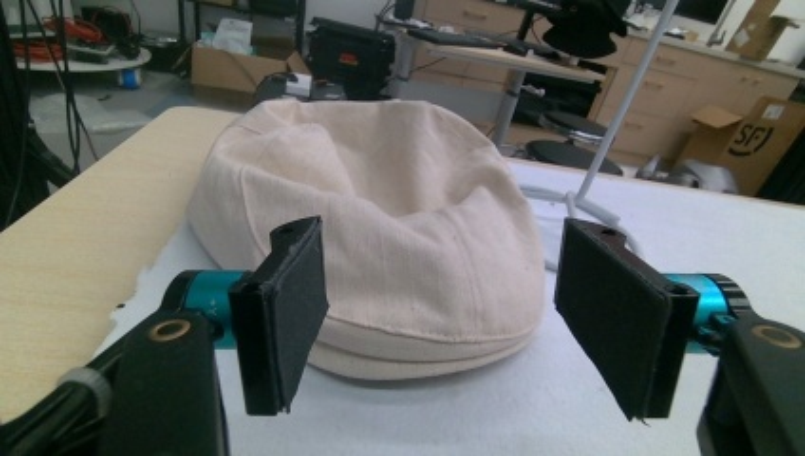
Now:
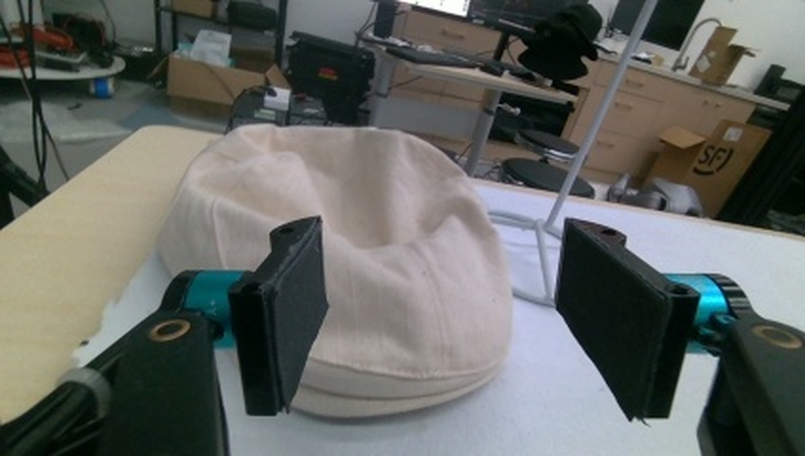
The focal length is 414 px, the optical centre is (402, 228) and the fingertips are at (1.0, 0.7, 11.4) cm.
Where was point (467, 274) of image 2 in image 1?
[498, 242]
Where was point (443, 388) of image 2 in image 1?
[476, 352]
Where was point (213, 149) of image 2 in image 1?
[238, 123]
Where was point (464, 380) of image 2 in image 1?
[497, 346]
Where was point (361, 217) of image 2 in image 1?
[387, 190]
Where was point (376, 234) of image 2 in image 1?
[403, 205]
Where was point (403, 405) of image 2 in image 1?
[436, 369]
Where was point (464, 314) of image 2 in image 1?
[496, 279]
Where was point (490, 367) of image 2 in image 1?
[524, 334]
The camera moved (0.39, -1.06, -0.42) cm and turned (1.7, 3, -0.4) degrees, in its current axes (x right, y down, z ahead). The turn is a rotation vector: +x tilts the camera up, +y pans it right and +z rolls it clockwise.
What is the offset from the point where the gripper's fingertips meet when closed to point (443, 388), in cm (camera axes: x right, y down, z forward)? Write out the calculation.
Match in image 1: (476, 352)
Lens distortion: small
Corrected for the turn = (476, 352) rotated by (-1.7, -3, 0.4) degrees = (453, 365)
Parallax in y = 365 − 388 = -23 px
Pixels from centre = 365 − 228 = 137 px
Depth = (focal length × move down − pixels from centre × move ahead) / parallax = (414 × (-1.06) − 137 × (-0.42)) / (-23) = (-438.84 − (-57.54)) / (-23) = -381.3 / (-23) = 16.6 cm
Right of the camera = (x − centre x) × depth / focal length = (443 − 402) × 16.6 / 414 = 1.6 cm
Down from the camera = (y − centre y) × depth / focal length = (388 − 228) × 16.6 / 414 = 6.4 cm
Offset = (right, down, depth) − fingertips = (1.6, 6.4, 16.6) − (1.0, 0.7, 11.4) = (0.6, 5.7, 5.2) cm
Between the fingers? no
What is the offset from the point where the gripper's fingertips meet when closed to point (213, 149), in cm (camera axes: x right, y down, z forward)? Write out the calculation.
Match in image 1: (238, 123)
Lens distortion: small
Corrected for the turn = (238, 123) rotated by (-1.7, -3, 0.4) degrees = (214, 133)
Parallax in y = 133 − 149 = -16 px
Pixels from centre = 133 − 228 = -95 px
Depth = (focal length × move down − pixels from centre × move ahead) / parallax = (414 × (-1.06) − (-95) × (-0.42)) / (-16) = (-438.84 − 39.9) / (-16) = -478.74 / (-16) = 29.9 cm
Right of the camera ≈ -13.8 cm
Down from the camera ≈ -5.7 cm
Offset = (right, down, depth) − fingertips = (-13.8, -5.7, 29.9) − (1.0, 0.7, 11.4) = (-14.8, -6.4, 18.5) cm
Between the fingers? no
